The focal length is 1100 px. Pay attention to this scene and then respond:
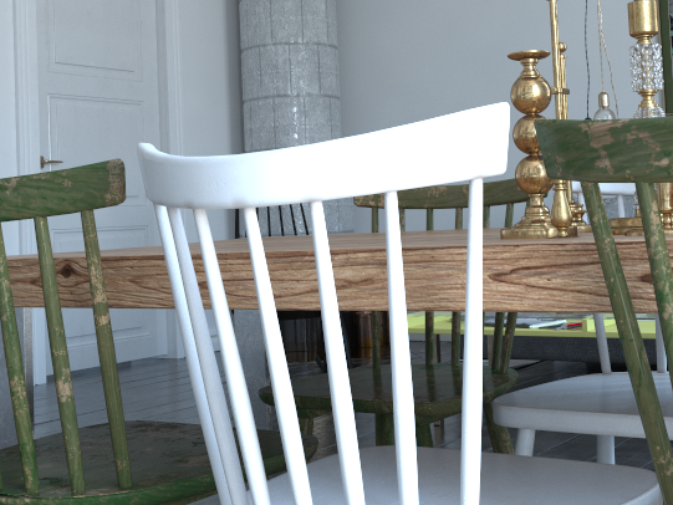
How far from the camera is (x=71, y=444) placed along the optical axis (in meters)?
1.32

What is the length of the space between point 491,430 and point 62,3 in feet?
14.7

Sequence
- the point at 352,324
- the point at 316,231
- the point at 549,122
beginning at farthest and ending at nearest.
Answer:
1. the point at 352,324
2. the point at 316,231
3. the point at 549,122

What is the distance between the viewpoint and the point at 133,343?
6265mm

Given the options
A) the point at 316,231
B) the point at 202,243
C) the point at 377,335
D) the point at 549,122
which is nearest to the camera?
the point at 549,122

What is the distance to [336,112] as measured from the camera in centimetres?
667

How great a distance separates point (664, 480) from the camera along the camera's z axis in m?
0.93

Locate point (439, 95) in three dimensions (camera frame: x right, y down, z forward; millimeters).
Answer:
(622, -948, 6527)

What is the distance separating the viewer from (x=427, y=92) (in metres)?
6.58

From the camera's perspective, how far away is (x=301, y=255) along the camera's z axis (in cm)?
115

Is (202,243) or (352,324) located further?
(352,324)

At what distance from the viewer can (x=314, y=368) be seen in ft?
18.6

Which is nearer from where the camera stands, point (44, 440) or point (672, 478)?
point (672, 478)

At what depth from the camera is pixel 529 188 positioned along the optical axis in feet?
4.66

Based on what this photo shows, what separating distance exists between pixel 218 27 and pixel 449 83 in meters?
1.50

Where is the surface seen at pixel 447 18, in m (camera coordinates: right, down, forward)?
(0.66, -1.41, 6.46)

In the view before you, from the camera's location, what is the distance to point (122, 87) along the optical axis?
20.4 ft

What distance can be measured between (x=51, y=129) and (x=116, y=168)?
4800 mm

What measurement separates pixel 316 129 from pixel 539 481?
17.6 ft

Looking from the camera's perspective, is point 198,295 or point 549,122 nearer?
point 549,122

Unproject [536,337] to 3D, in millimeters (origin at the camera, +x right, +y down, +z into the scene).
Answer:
(903, 381, 4955)

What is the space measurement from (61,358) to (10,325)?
0.07 meters

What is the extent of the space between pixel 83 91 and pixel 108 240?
0.83 metres
